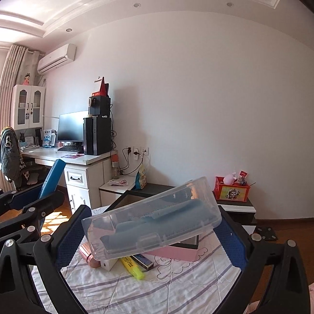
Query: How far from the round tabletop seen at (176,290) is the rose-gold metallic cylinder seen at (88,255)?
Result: Approximately 0.21 m.
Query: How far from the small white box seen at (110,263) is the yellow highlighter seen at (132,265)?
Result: Approximately 0.05 m.
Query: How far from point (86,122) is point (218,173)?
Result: Approximately 1.41 m.
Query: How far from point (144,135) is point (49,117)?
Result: Approximately 1.63 m.
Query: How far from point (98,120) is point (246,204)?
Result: Approximately 1.60 m.
